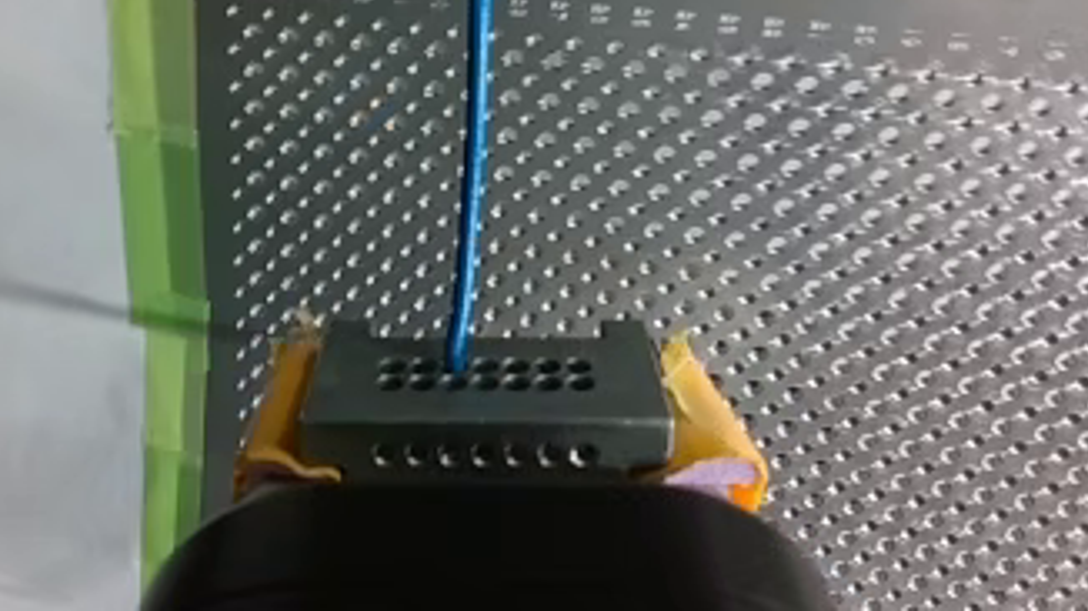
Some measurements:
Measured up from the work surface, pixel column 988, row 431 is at 0.0 centimeters.
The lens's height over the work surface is 49.1 centimeters.
